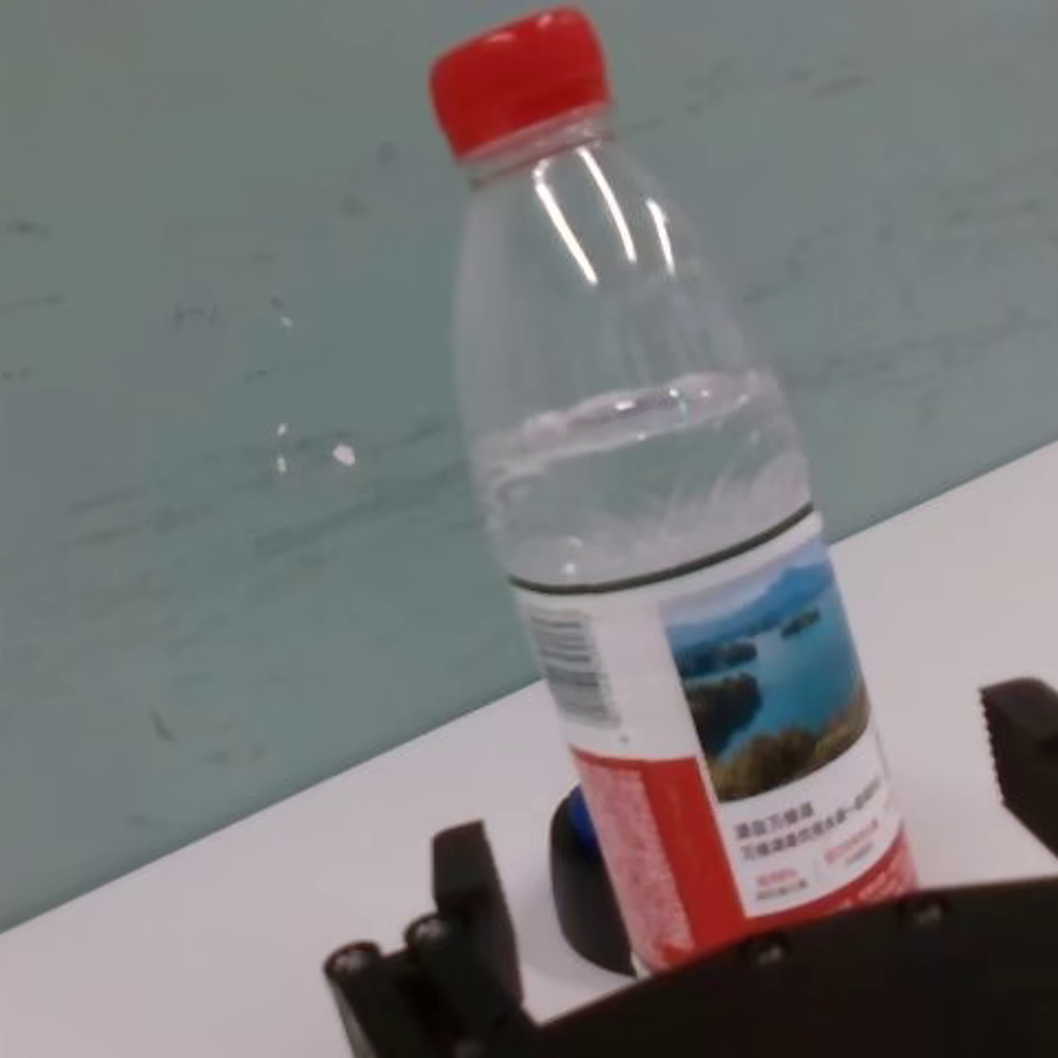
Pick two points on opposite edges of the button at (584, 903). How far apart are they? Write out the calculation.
Real size ≈ 4.5 cm
Edge pixels: (554, 811), (605, 968)
Size in the image = sqrt((605 - 554)^2 + (968 - 811)^2) = 165 px
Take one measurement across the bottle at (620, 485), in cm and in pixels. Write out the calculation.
Real size ≈ 6.2 cm
Edge pixels: (485, 528), (794, 430)
Size in the image = sqrt((794 - 485)^2 + (528 - 430)^2) = 324 px
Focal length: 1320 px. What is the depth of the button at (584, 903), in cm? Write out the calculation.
Depth = focal length * real size / size in the image = 1320 * 4.5 / 165 = 36.0 cm
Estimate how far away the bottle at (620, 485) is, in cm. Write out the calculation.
Depth = focal length * real size / size in the image = 1320 * 6.2 / 324 = 25.3 cm
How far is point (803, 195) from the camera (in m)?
0.620
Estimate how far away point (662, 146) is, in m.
0.587
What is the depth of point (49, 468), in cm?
49.3
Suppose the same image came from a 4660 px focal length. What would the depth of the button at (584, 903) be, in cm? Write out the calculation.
Depth = focal length * real size / size in the image = 4660 * 4.5 / 165 = 127.1 cm
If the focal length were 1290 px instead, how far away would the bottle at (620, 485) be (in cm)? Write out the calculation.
Depth = focal length * real size / size in the image = 1290 * 6.2 / 324 = 24.7 cm
